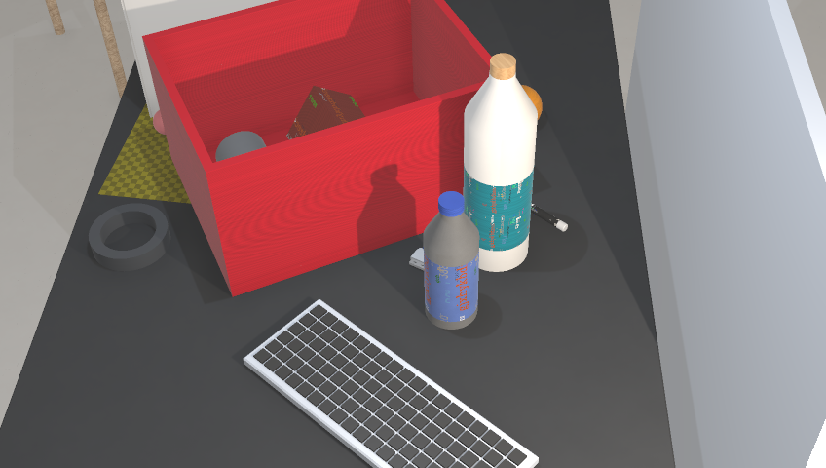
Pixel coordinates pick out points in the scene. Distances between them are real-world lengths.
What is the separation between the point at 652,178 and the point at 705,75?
1.418 feet

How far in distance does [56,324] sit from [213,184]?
1.004 ft

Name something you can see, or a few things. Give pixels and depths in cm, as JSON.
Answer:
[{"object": "keyboard", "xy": [377, 398], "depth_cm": 129.9}]

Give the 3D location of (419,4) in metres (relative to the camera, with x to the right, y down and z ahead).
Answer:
(0.009, -0.329, 1.575)

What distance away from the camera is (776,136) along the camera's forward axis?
1.13 meters

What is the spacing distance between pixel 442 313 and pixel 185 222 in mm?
408

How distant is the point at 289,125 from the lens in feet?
5.46

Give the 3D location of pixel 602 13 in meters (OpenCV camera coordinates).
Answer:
(0.322, -0.375, 1.864)

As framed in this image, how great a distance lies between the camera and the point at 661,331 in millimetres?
1772

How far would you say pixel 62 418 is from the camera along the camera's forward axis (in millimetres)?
1306

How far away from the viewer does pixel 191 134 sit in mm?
1326

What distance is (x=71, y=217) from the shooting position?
8.471 feet

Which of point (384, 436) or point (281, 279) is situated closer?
point (384, 436)

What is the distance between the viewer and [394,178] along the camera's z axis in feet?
4.64

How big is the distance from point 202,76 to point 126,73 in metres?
1.52

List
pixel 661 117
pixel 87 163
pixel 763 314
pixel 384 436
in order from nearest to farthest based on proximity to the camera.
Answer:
pixel 763 314 < pixel 384 436 < pixel 661 117 < pixel 87 163

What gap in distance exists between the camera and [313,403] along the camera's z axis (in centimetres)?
129.2

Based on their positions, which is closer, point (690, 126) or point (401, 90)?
point (690, 126)
